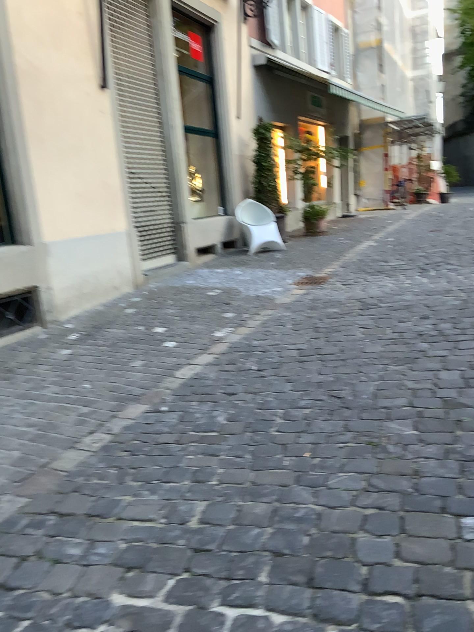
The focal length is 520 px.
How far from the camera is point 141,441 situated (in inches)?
108

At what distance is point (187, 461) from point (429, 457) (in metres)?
1.08

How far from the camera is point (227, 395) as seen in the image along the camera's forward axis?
316cm

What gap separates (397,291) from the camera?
4906 mm

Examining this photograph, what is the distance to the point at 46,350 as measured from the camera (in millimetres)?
4281

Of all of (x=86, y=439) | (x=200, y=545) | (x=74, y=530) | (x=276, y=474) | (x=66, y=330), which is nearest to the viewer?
(x=200, y=545)

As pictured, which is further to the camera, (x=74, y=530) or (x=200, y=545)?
(x=74, y=530)

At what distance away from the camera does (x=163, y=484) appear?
2316 mm

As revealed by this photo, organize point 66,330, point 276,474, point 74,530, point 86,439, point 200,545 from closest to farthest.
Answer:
point 200,545 < point 74,530 < point 276,474 < point 86,439 < point 66,330

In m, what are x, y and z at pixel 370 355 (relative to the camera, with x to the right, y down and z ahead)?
(0.87, 0.30, 3.38)

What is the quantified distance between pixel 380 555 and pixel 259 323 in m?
2.90

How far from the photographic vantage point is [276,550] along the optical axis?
70.2 inches

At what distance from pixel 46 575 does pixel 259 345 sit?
2.34 meters

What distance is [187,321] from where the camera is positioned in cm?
477

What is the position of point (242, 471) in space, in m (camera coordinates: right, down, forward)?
(0.03, 0.72, 2.31)

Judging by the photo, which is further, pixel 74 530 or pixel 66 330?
pixel 66 330

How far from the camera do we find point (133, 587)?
1732 mm

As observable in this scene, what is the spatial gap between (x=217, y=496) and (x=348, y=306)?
2.81 m

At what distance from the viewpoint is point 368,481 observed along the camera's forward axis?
2.08 meters

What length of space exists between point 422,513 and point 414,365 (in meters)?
1.39

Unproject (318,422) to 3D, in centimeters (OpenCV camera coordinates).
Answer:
(41, 57, 263)

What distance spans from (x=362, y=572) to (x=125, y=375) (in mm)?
2375

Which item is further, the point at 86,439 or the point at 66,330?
the point at 66,330
